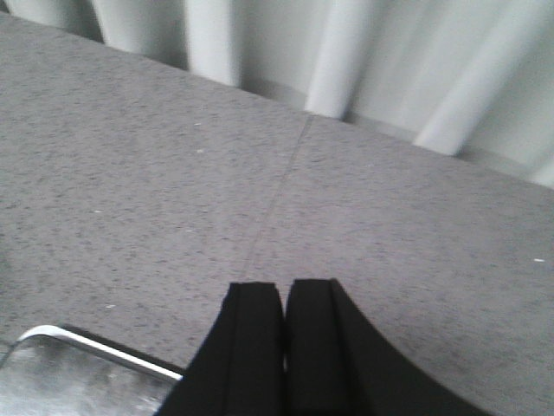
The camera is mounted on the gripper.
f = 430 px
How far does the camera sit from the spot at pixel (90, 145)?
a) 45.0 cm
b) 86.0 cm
a) 45.0 cm
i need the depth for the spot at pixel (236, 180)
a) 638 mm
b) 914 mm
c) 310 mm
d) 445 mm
d) 445 mm
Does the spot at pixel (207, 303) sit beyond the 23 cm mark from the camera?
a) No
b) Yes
b) Yes
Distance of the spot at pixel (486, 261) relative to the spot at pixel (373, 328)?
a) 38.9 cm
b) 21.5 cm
a) 38.9 cm
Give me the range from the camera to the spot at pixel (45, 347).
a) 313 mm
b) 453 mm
a) 313 mm
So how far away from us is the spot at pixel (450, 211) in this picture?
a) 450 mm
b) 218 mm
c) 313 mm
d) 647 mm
a) 450 mm
